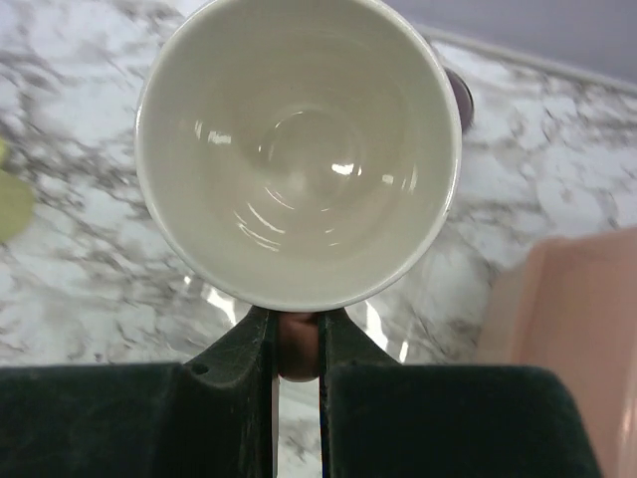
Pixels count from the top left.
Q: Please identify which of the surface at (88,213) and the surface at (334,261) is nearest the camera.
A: The surface at (334,261), I think.
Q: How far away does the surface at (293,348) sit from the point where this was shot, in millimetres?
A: Depth: 111 millimetres.
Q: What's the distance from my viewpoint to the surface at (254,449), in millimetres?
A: Depth: 64 millimetres.
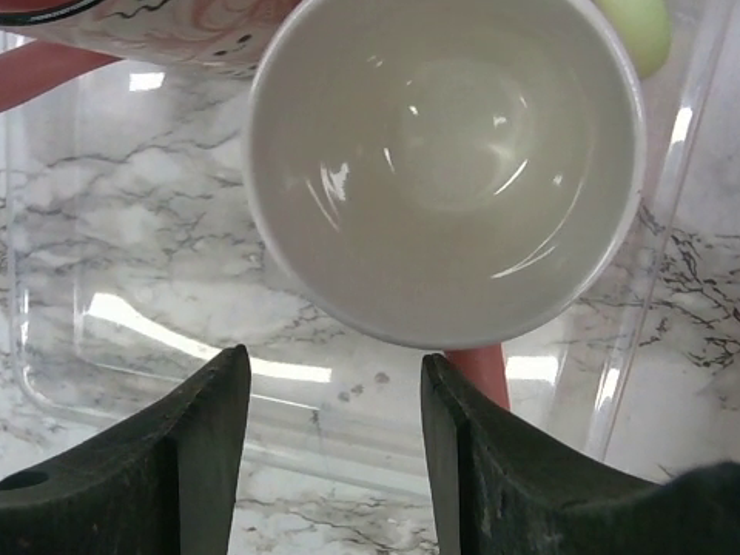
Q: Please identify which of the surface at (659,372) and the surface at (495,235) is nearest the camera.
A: The surface at (495,235), I think.
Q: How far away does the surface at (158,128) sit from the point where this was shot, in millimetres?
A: Depth: 239 millimetres.
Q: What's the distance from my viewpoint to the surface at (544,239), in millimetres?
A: Depth: 137 millimetres.
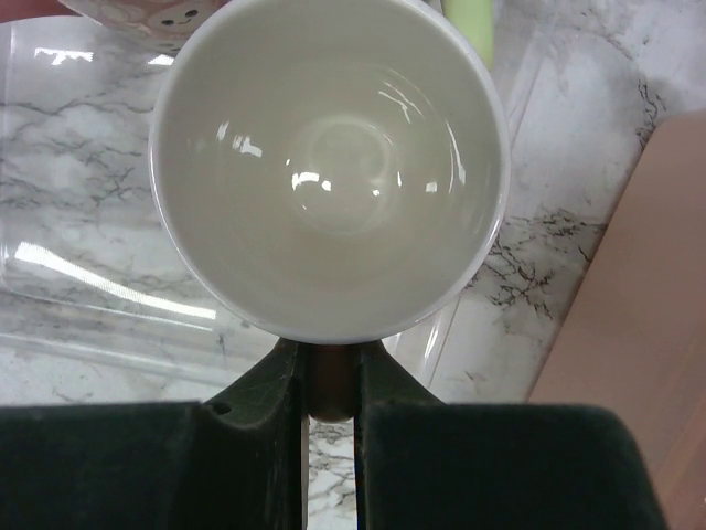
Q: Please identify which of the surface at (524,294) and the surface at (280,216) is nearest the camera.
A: The surface at (280,216), I think.
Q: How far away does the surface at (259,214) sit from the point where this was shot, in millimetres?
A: Depth: 121 millimetres.
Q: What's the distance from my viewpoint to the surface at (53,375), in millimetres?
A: Depth: 233 millimetres.
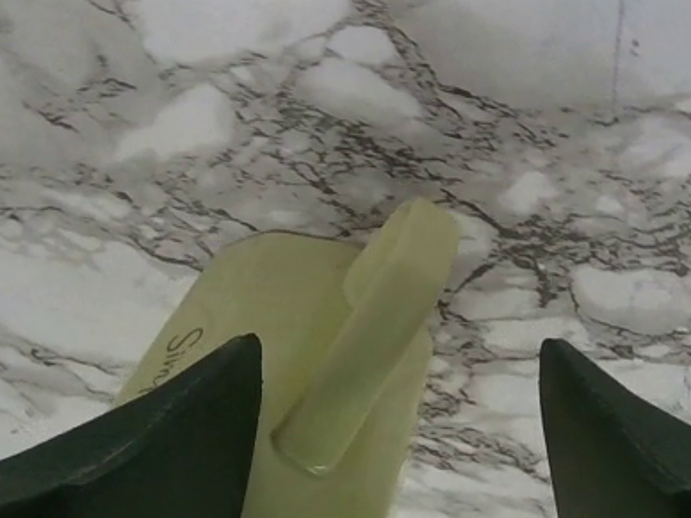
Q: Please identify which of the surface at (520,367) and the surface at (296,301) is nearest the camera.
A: The surface at (296,301), I think.
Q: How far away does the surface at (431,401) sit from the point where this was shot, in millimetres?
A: Depth: 241 millimetres.
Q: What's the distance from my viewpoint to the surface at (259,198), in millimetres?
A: Depth: 217 millimetres.
